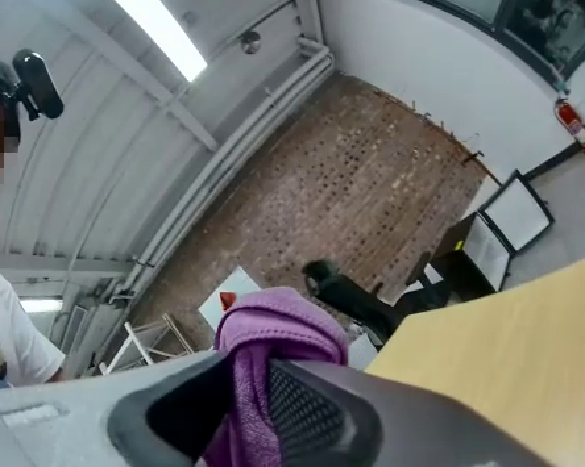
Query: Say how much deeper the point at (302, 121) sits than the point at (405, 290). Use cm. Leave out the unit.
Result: 50
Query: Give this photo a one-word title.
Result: Grasp
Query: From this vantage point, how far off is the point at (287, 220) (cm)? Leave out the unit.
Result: 205
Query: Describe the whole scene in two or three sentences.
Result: A tilted wide-angle view shows a dark two-jawed gripper with a purple cloth between its jaws, above a pale surface with a yellow panel to the right. Behind it is a room with a brick wall, white walls, exposed pipes and a lit ceiling light. A person in a white top is partly visible at the left edge, and a red fire extinguisher is on the right.
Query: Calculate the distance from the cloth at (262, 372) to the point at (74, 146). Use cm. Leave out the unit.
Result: 192
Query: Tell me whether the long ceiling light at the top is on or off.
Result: The ceiling light is on.
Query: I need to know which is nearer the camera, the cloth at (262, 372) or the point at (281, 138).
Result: cloth at (262, 372)
